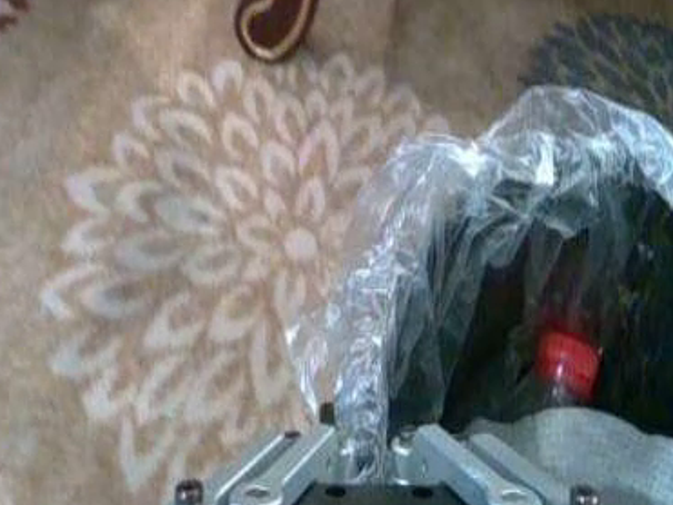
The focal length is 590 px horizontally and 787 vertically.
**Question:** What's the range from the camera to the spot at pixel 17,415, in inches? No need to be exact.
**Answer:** ~18in.

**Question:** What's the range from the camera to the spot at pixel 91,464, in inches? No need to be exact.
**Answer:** ~18in.

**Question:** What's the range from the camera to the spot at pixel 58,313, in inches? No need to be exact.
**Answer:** ~20in.

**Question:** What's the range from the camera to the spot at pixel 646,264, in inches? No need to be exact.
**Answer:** ~9in.

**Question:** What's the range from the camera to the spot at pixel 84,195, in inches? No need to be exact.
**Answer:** ~22in.

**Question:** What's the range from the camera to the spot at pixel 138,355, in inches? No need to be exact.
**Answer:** ~20in.

